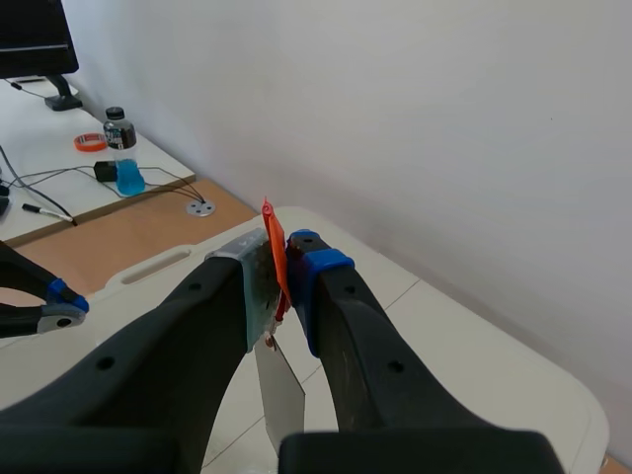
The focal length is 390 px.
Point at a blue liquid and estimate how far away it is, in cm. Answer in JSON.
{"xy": [130, 183], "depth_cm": 102.2}
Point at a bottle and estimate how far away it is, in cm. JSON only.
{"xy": [119, 130], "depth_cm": 91.5}
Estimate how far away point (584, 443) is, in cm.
40.6
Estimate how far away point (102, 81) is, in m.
1.35
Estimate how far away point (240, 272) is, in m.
0.10
